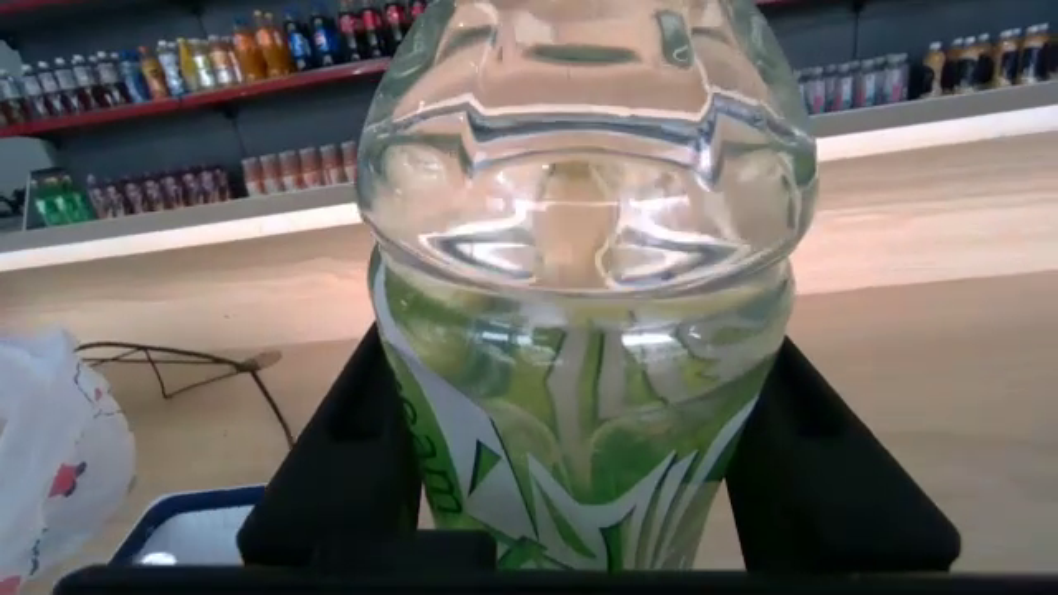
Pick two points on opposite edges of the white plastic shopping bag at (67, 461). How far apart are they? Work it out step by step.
Physical size: about 16.5 cm
Edge pixels: (67, 334), (67, 556)
Size in pixels = 556 - 334 = 222 px
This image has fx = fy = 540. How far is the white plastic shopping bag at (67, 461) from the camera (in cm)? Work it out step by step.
Distance from the camera = focal length * physical size / size in pixels = 540 * 16.5 / 222 = 40.1 cm
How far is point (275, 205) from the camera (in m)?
0.521
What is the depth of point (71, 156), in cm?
196.1
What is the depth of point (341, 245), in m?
0.588
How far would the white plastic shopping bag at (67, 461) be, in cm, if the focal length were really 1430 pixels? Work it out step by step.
Distance from the camera = focal length * physical size / size in pixels = 1430 * 16.5 / 222 = 106.3 cm
